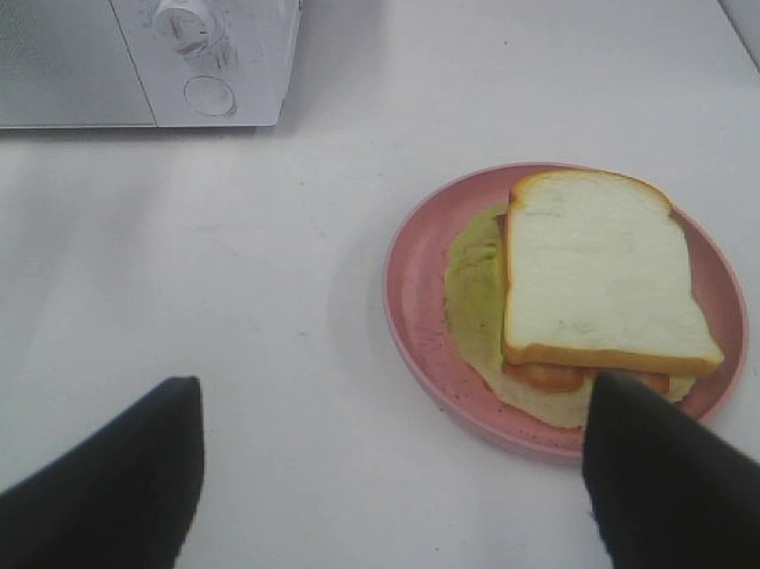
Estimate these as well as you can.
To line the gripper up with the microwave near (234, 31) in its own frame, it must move 4.5 centimetres up.
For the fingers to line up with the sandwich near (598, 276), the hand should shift 11.9 centimetres to the right.
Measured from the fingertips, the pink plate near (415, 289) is 31.1 centimetres away.
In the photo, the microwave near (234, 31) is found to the left of the gripper.
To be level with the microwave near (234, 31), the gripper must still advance 37.9 centimetres.
